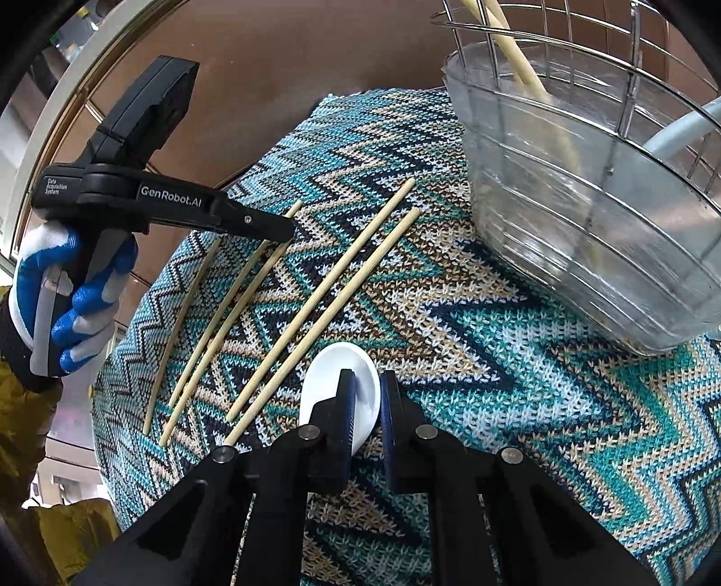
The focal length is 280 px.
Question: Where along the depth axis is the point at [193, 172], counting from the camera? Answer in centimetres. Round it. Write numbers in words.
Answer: thirty-five centimetres

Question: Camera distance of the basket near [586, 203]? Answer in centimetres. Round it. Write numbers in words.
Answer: six centimetres

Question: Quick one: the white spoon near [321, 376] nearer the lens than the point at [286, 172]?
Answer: yep

